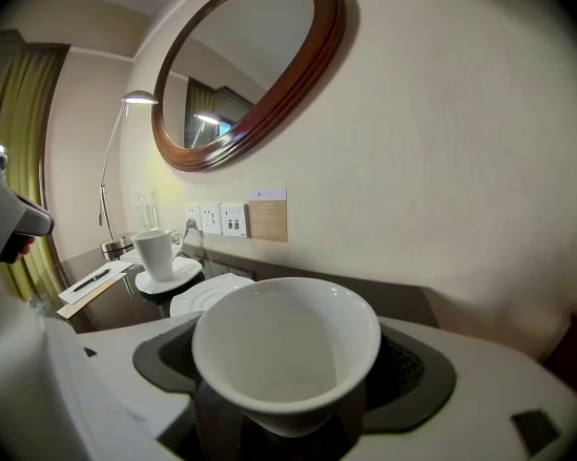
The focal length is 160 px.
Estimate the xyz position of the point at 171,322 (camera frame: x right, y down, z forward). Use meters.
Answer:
(-0.064, 0.050, 0.067)

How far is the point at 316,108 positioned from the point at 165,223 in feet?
2.32

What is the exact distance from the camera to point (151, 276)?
0.26 metres

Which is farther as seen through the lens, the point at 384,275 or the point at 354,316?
the point at 384,275

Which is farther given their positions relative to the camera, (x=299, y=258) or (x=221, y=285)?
(x=299, y=258)

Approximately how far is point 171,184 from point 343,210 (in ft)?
1.99

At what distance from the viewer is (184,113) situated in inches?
48.03

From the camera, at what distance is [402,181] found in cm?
22.9

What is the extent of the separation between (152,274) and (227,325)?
0.30 m

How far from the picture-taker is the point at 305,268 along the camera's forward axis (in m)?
0.34

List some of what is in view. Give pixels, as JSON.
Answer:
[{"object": "cup", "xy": [288, 351]}]

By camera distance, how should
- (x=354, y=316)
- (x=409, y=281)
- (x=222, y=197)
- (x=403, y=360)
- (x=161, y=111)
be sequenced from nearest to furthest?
(x=403, y=360)
(x=354, y=316)
(x=409, y=281)
(x=222, y=197)
(x=161, y=111)

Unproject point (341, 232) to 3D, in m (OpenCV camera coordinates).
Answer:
(0.101, 0.004, 0.295)

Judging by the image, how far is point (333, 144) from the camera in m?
0.26

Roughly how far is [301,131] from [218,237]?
1.179 feet

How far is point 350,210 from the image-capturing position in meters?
0.28

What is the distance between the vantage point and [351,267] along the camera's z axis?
29.9cm

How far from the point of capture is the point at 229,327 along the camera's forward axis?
82 mm
